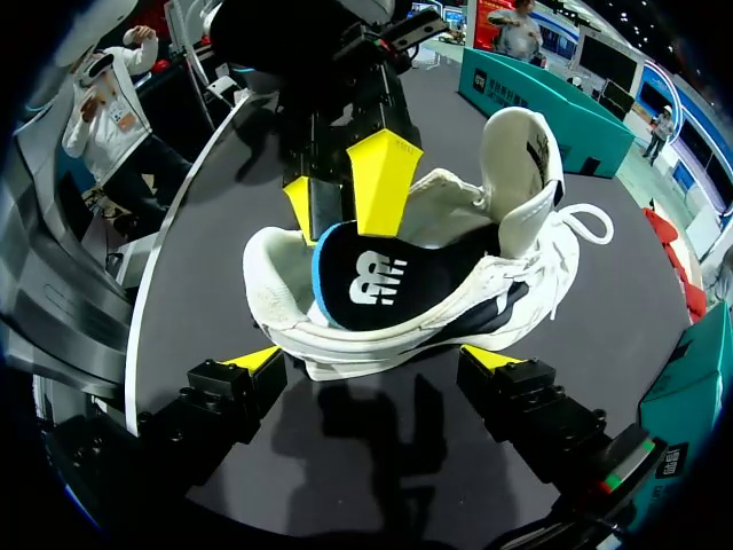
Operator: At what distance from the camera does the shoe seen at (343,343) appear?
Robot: It's roughly 11.2 cm from the lens.
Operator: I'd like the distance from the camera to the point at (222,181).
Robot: About 33.3 cm.
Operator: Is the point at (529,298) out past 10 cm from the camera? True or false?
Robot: True
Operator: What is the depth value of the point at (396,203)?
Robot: I'd estimate 9.5 cm.
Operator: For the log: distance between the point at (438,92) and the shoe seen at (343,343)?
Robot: Best guess: 65.1 cm.
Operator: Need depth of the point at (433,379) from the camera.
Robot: Somewhere near 17.6 cm.
